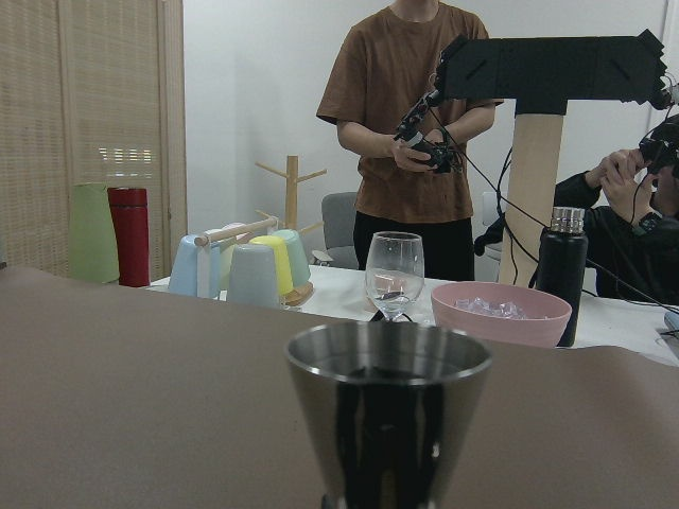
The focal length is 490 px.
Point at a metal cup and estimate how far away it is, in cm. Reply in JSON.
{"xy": [387, 391], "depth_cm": 12.7}
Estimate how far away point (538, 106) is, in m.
1.02
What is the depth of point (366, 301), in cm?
98.2
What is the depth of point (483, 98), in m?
1.06
